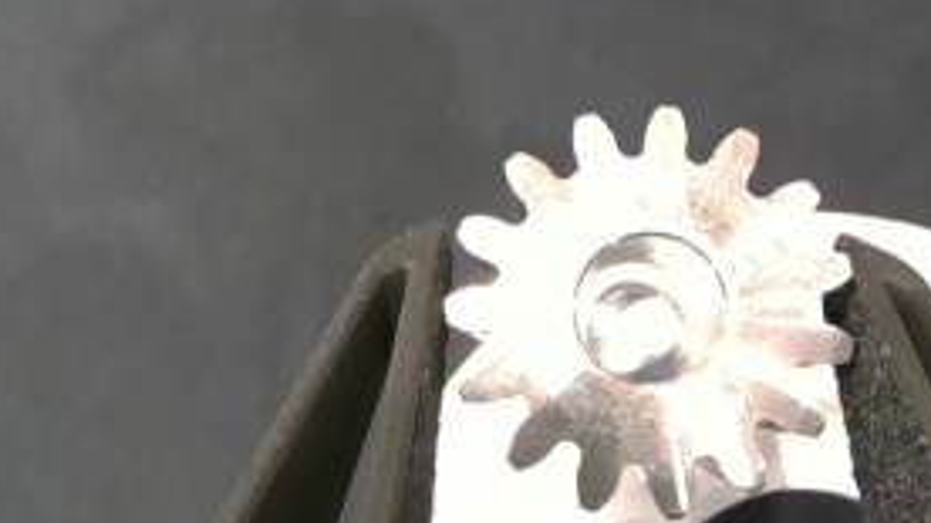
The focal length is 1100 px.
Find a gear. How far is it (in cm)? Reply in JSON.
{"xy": [662, 345], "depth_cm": 11.2}
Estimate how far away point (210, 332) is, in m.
0.189
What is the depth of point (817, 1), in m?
0.189
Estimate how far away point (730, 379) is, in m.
0.105
